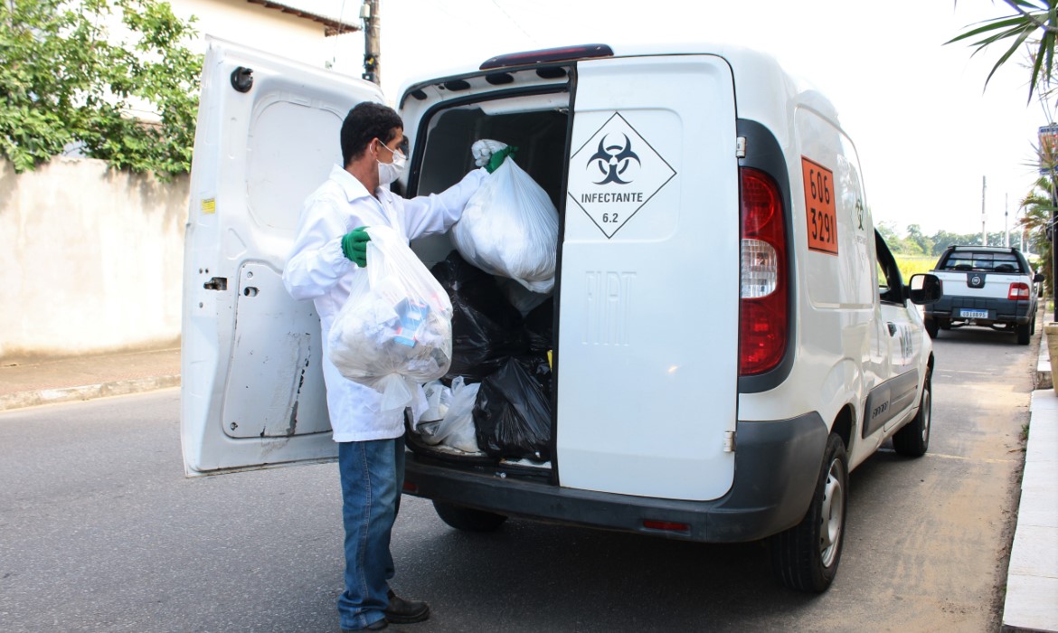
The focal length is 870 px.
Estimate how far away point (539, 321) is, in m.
4.141
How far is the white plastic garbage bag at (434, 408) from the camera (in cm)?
383.4
